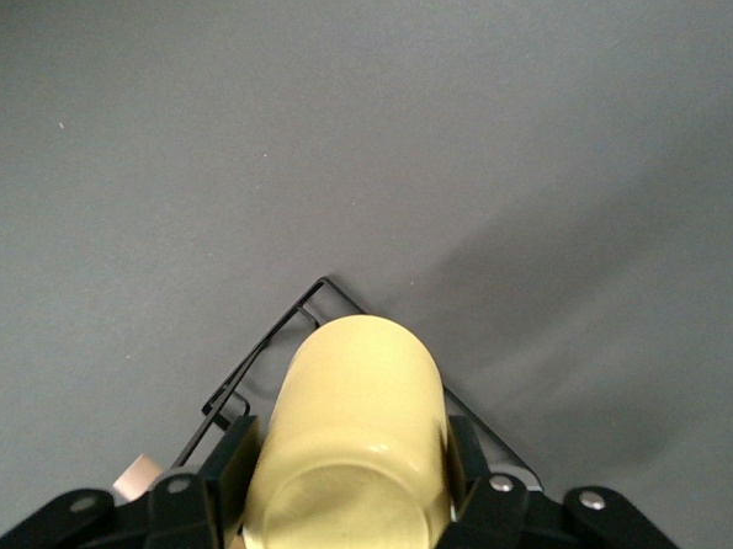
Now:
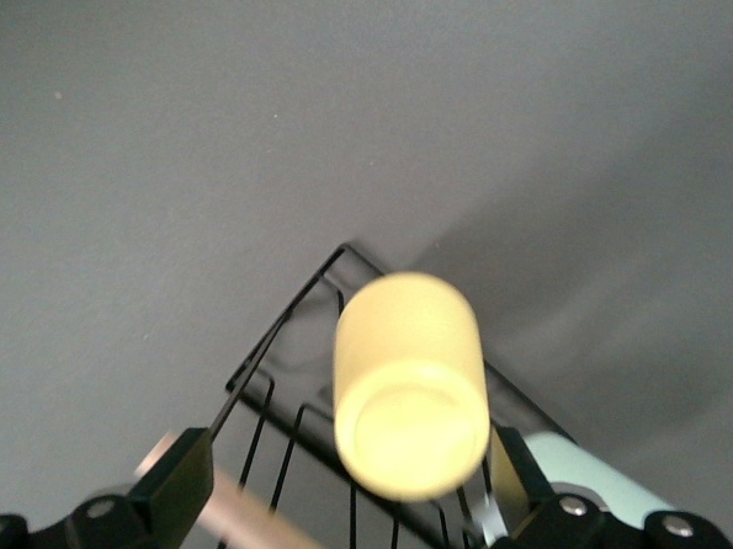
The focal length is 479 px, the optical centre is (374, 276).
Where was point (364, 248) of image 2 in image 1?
[342, 282]
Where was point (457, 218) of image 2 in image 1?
[431, 258]
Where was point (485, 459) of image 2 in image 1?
[450, 490]
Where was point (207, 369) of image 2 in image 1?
[186, 391]
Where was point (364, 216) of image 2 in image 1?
[343, 252]
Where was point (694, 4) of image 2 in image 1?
[650, 77]
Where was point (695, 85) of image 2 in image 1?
[651, 148]
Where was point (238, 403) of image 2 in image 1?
[213, 425]
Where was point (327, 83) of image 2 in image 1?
[315, 128]
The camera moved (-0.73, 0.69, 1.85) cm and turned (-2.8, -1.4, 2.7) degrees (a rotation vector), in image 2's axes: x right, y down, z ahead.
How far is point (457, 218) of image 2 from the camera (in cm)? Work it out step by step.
Same point in image 1: (431, 258)
Lens distortion: small
Without the rotation = (431, 258) rotated by (2.8, 1.4, -2.7) degrees = (442, 231)
Shift in x = 442 - 457 = -15 px
Pixels from centre = 442 - 374 = 68 px
Depth = (focal length · move right - pixels from centre · move ahead) / shift = (479 · (-0.73) - 68 · 1.85) / (-15) = (-349.67 - 125.8) / (-15) = -475.47 / (-15) = 31.7 cm
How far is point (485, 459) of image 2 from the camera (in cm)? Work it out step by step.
Same point in image 1: (450, 490)
Lens distortion: small
Without the rotation = (450, 490) rotated by (2.8, 1.4, -2.7) degrees = (470, 459)
Shift in x = 470 - 485 = -15 px
Pixels from centre = 470 - 374 = 96 px
Depth = (focal length · move right - pixels from centre · move ahead) / shift = (479 · (-0.73) - 96 · 1.85) / (-15) = (-349.67 - 177.6) / (-15) = -527.27 / (-15) = 35.2 cm
